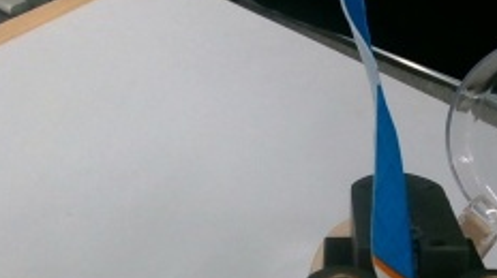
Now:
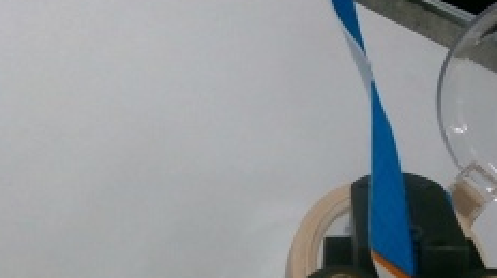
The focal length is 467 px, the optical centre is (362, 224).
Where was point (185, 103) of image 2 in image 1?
[226, 153]
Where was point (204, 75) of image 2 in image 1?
[245, 131]
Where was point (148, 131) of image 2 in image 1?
[192, 176]
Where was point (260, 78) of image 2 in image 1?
[294, 134]
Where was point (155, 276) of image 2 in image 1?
out of view
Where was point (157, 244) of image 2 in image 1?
[191, 274]
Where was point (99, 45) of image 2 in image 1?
[157, 104]
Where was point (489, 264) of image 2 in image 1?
out of view
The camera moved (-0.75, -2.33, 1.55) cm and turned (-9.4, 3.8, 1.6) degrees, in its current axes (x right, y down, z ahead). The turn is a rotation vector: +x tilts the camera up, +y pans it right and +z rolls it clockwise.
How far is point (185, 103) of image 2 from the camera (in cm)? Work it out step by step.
In image 1: (226, 153)
Lens distortion: small
With the camera's turn undone = (226, 153) rotated by (9.4, -3.8, -1.6) degrees = (182, 74)
Parallax in y = 74 - 103 = -29 px
Pixels from centre = 74 - 224 = -150 px
Depth = (focal length * move down - pixels from centre * move ahead) / parallax = (467 * (-2.33) - (-150) * 1.55) / (-29) = (-1088.11 - (-232.5)) / (-29) = -855.61 / (-29) = 29.5 cm
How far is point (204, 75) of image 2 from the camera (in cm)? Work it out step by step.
In image 1: (245, 131)
Lens distortion: small
With the camera's turn undone = (245, 131) rotated by (9.4, -3.8, -1.6) degrees = (201, 49)
Parallax in y = 49 - 75 = -26 px
Pixels from centre = 49 - 224 = -175 px
Depth = (focal length * move down - pixels from centre * move ahead) / parallax = (467 * (-2.33) - (-175) * 1.55) / (-26) = (-1088.11 - (-271.25)) / (-26) = -816.86 / (-26) = 31.4 cm
